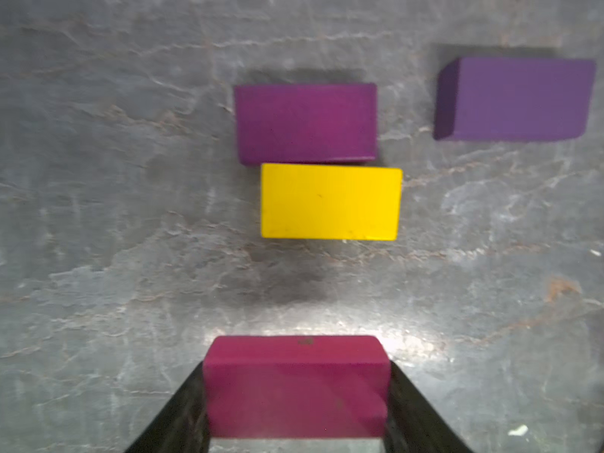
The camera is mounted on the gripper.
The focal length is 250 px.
Q: If you measured from the camera, would the whole held magenta brick @ x=295, y=385 or the point at x=103, y=28 be closer?
A: the whole held magenta brick @ x=295, y=385
Q: Could you estimate how far the point at x=251, y=259 is from the camera? Spell it out.
A: one hundred twenty-five millimetres
Q: Checking: how far is the point at x=592, y=19 from my camera right now? Spell it out.
A: one hundred twenty-three millimetres
Q: Is it the point at x=123, y=113 or the point at x=393, y=316 that's closer to the camera?
A: the point at x=123, y=113
Q: Estimate the distance from the camera to the point at x=384, y=34. Spell it out.
A: one hundred sixteen millimetres
Q: How far does the camera sit from the point at x=144, y=248? Spell it out.
A: one hundred twenty millimetres
